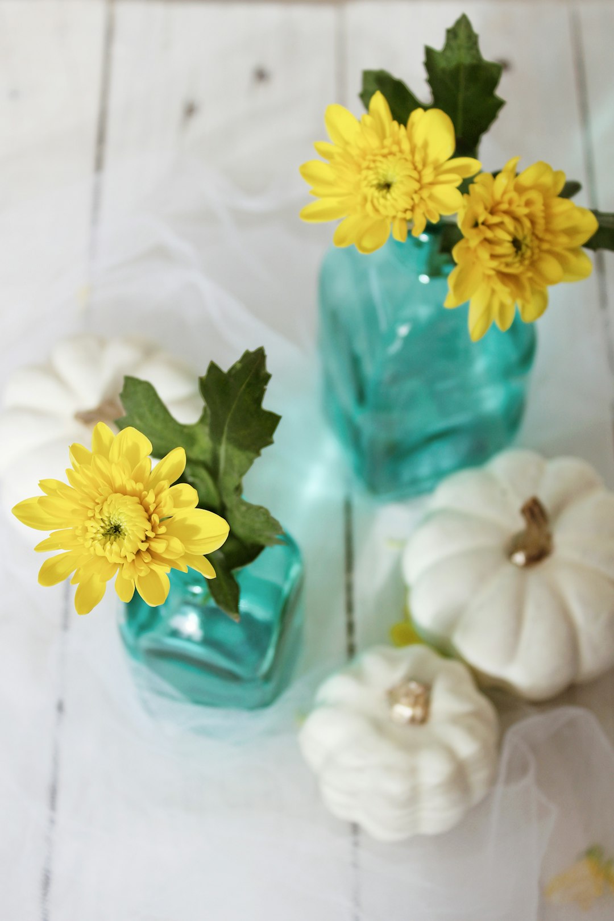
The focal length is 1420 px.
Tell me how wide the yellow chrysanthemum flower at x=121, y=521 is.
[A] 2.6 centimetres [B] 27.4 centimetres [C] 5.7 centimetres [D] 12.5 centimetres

[C]

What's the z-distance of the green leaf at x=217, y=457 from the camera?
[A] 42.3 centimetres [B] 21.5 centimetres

[A]

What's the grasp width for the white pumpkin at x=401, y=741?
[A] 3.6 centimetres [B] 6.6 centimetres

[B]

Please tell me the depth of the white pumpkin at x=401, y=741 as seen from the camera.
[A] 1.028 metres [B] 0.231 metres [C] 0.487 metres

[C]

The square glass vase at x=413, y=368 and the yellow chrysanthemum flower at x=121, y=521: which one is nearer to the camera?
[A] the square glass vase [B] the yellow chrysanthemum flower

[B]

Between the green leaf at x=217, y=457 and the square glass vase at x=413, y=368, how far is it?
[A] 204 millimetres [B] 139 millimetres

[B]

